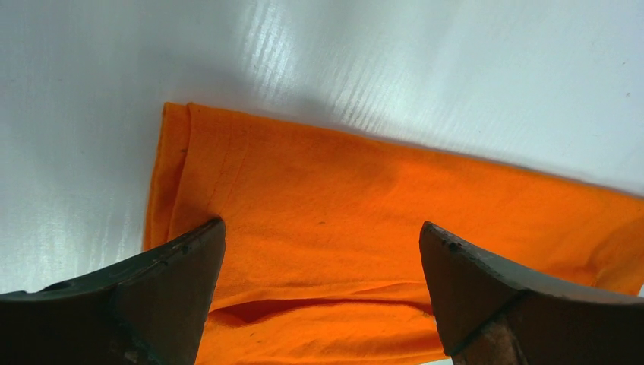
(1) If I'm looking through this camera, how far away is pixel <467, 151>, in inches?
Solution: About 7.2 inches
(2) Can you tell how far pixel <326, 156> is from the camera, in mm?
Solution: About 143 millimetres
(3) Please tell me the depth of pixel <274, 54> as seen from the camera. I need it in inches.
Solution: About 4.8 inches
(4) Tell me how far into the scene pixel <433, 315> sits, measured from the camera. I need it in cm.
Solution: About 25.3 centimetres
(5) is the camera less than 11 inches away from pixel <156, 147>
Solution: Yep
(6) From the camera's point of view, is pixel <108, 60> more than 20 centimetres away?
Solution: Nope
